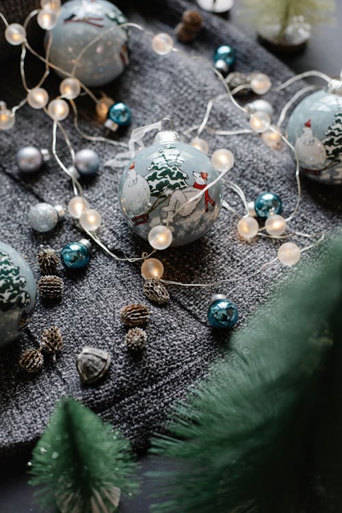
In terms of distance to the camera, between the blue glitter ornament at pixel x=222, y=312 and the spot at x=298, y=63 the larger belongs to the spot at x=298, y=63.
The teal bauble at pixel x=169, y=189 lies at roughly 68.2 centimeters from the camera.
